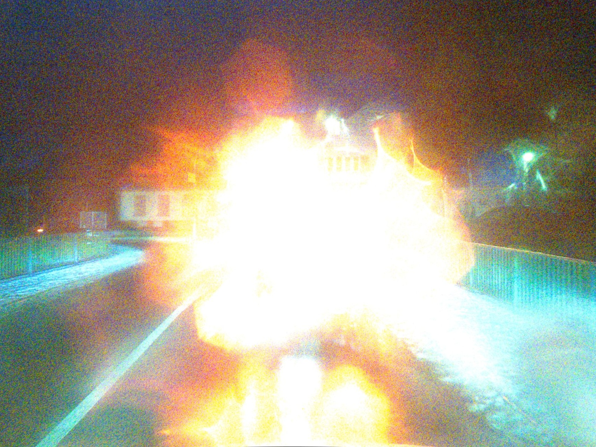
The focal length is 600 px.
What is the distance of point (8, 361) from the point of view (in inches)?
255

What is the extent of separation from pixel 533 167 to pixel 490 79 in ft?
11.1

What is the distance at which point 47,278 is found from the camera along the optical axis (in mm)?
14105

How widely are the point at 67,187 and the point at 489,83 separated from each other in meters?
61.0

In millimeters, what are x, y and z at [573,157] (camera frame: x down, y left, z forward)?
(-1241, -5455, 11981)

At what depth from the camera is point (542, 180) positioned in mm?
17857

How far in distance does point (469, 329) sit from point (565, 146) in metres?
8.21

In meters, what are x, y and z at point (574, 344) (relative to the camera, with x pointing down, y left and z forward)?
(1.32, -3.15, 6.92)

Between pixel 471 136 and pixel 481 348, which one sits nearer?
pixel 481 348

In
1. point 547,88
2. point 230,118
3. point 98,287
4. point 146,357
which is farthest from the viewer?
point 230,118

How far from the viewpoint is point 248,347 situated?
25.7ft

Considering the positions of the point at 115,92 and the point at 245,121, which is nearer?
the point at 245,121

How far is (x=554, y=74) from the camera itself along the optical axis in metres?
14.8

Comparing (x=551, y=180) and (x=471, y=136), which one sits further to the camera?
(x=471, y=136)

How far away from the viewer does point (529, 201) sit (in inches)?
627

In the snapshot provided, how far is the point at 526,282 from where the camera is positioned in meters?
8.97

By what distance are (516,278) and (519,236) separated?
7.57 meters

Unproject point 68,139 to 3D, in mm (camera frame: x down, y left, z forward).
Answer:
(-9251, 26671, 69418)

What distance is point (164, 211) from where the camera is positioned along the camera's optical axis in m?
54.7

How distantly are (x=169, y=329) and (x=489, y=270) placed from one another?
5761 mm

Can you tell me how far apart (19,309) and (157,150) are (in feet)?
214

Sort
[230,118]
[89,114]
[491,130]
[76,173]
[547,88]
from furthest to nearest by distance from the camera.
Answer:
[89,114] → [76,173] → [230,118] → [491,130] → [547,88]

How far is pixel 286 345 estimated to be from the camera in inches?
304
